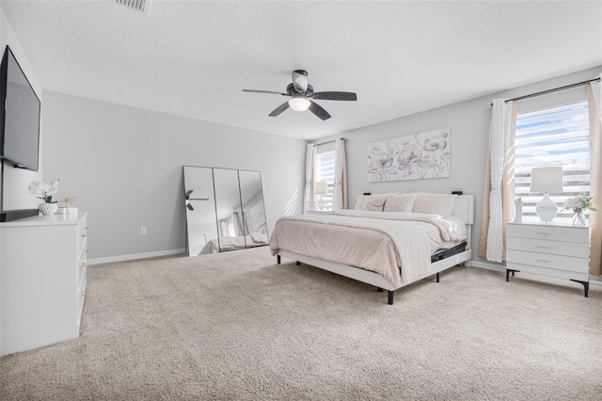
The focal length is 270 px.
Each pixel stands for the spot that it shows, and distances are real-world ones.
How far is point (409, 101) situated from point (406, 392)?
368 centimetres

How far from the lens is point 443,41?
2406mm

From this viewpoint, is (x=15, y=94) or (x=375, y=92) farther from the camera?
(x=375, y=92)

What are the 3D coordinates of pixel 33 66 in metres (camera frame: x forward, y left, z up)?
(2.85, 2.87, 1.44)

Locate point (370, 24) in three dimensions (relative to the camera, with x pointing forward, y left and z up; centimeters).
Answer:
(216, -56, 144)

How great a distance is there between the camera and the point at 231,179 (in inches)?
202

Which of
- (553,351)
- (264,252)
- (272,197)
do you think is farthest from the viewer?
(272,197)

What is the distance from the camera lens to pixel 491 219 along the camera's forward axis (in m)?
3.50

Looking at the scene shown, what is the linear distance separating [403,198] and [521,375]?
2782 millimetres

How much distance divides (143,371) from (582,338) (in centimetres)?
281

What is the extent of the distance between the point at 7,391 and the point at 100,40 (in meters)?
2.63

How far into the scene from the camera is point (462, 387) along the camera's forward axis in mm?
1333

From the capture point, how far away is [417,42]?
2.41m

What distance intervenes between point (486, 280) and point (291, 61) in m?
3.29

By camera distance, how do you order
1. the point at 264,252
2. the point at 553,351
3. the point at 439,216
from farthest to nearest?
the point at 264,252
the point at 439,216
the point at 553,351

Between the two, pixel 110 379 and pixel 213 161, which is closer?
pixel 110 379

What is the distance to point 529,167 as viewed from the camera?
11.0 ft

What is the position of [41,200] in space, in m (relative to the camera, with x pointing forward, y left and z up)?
(3.18, 3.11, -0.01)

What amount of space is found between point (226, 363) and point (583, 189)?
13.2 feet

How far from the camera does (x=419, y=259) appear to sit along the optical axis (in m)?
2.54

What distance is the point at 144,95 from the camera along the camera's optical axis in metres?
3.68

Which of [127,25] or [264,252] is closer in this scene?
[127,25]

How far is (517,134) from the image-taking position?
3.44 m
